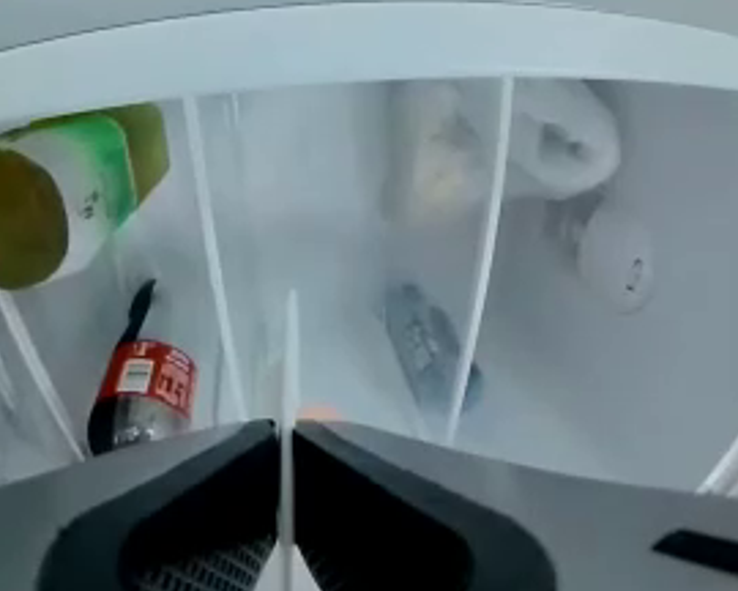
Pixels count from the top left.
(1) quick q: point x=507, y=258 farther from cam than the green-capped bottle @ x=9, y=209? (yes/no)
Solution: yes
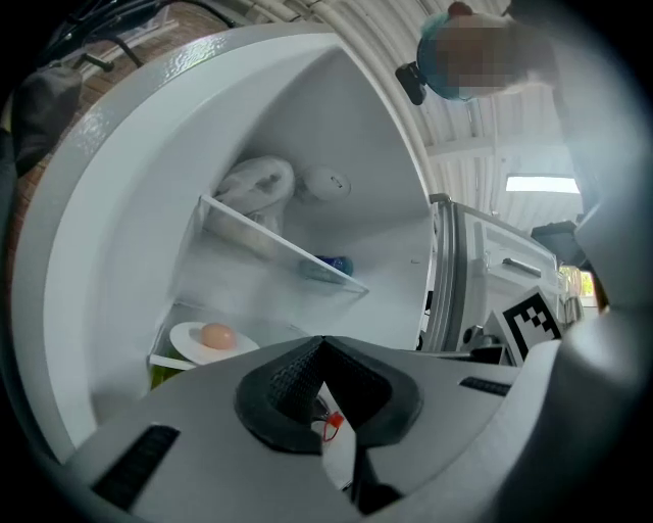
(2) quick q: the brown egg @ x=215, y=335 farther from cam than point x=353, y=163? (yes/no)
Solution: no
